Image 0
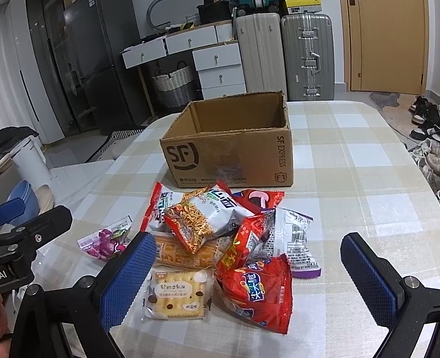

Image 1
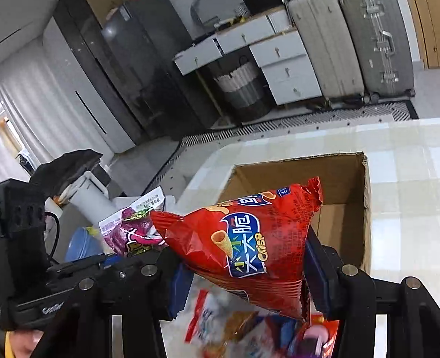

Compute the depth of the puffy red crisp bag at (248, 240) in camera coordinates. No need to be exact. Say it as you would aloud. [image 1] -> Nine centimetres.
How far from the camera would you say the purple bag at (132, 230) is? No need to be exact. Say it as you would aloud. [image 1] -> Twenty-three centimetres.
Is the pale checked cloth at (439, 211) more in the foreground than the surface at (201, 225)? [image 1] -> Nope.
